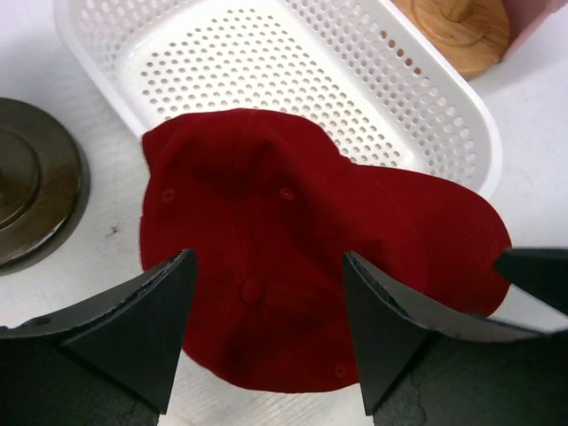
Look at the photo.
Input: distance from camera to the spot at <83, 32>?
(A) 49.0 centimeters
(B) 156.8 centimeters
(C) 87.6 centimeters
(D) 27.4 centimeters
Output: (D) 27.4 centimeters
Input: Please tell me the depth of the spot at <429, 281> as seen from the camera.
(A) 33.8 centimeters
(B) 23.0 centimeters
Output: (B) 23.0 centimeters
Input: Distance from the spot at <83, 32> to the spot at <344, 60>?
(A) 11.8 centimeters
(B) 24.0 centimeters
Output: (B) 24.0 centimeters
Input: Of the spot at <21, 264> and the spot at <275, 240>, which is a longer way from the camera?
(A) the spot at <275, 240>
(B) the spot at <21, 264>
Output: (B) the spot at <21, 264>
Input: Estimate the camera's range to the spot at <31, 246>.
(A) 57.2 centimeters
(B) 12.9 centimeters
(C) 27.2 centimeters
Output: (C) 27.2 centimeters
